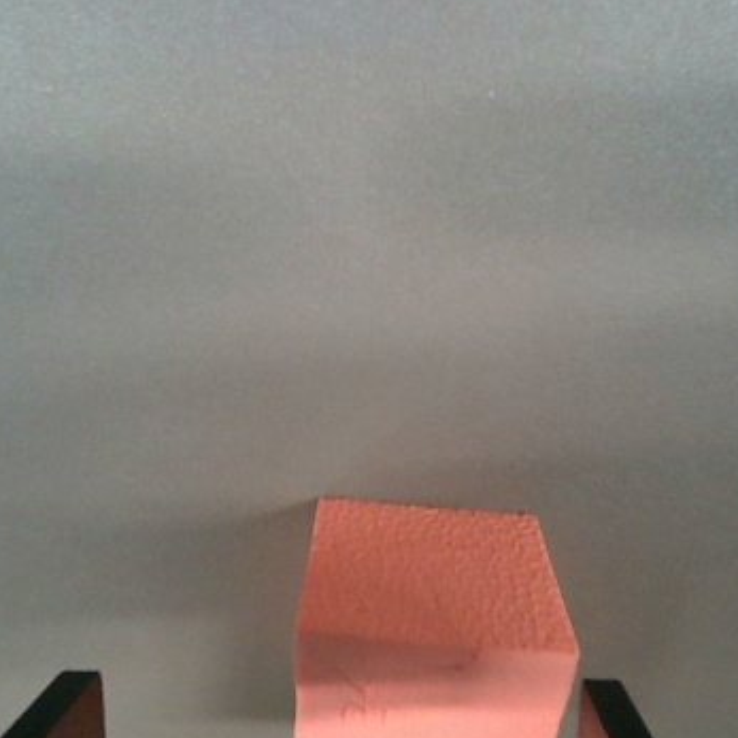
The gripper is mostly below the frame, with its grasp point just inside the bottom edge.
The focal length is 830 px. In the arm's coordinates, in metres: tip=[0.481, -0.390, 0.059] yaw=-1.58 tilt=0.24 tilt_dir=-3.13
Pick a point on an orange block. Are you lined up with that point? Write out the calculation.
Orange block: at (428, 681)
Where the gripper would land: (343, 707)
Error right in the picture ≈ 0.017 m
Error up in the picture ≈ 0.006 m
Picture right, in the arm's axes = (cos(yaw), sin(yaw)) = (cos(-1.58), sin(-1.58)) = (-0.009, -1.000)
Picture up, in the arm's axes = (-sin(yaw), cos(yaw)) = (1.000, -0.009)
Move = error right × picture right + error up × picture up = 0.017 × (-0.009, -1.000) + 0.006 × (1.000, -0.009) = (0.006, -0.017) m
Target = tip + move = (0.481, -0.390) + (0.006, -0.017) = (0.487, -0.407) m
Distance to move = √(0.006² + (-0.017)²) = 0.018 m
Lined up (within 0.02 m)? 0.018 < 0.02, so yes
